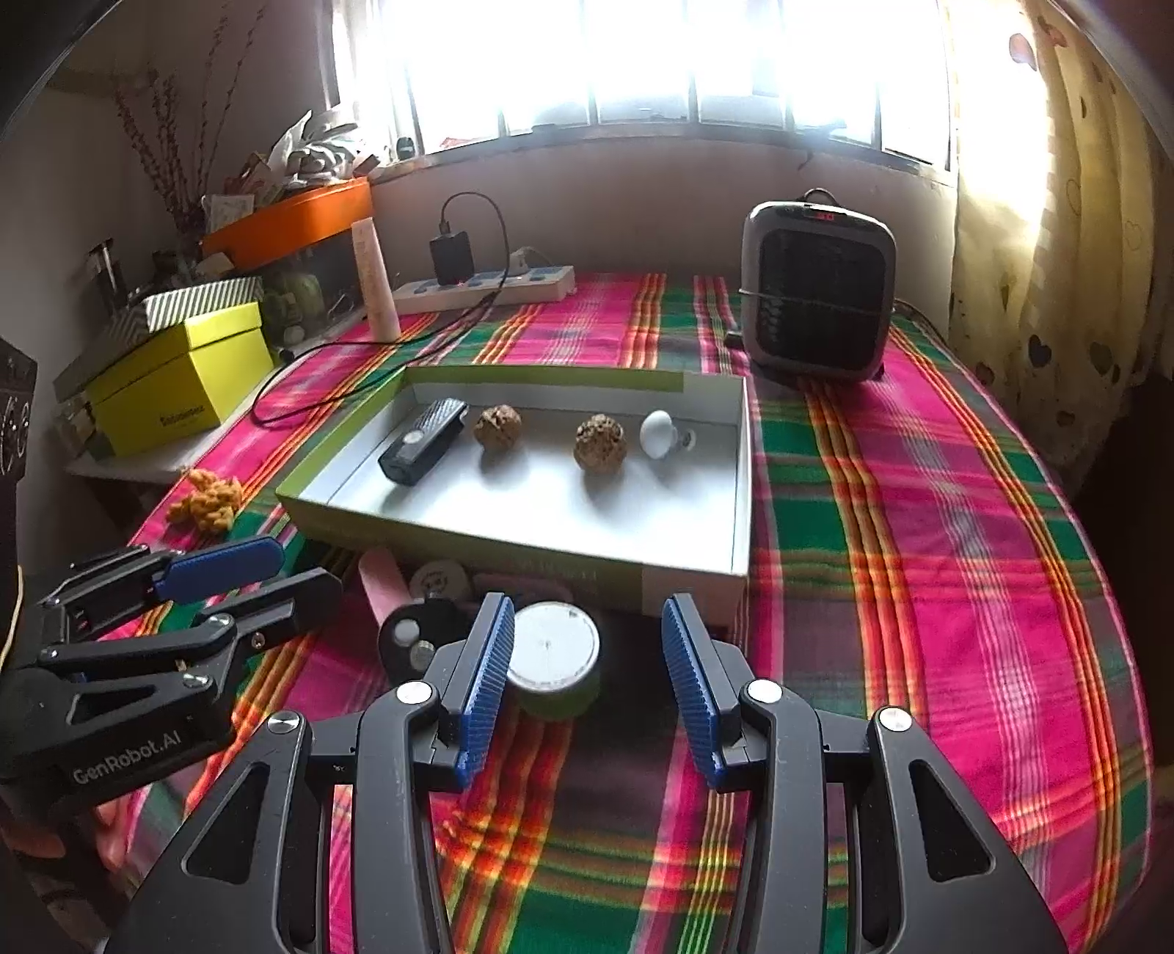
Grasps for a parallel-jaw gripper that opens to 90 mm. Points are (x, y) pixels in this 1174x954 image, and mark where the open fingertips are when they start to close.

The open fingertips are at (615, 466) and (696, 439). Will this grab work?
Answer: No

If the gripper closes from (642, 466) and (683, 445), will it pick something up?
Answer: Yes

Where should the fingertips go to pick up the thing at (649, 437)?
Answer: [[633, 434], [686, 472]]

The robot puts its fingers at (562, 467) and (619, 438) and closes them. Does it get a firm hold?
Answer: Yes

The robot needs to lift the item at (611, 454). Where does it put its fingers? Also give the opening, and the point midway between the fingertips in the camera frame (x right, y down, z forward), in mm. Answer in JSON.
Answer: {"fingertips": [[566, 452], [636, 472]], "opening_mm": 44, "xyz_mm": [9, -17, 247]}

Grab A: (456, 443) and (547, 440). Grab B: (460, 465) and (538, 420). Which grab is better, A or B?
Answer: B

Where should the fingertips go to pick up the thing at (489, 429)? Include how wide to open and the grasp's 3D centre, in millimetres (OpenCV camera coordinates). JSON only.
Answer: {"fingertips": [[474, 458], [525, 426]], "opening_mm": 41, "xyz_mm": [-51, -31, 273]}

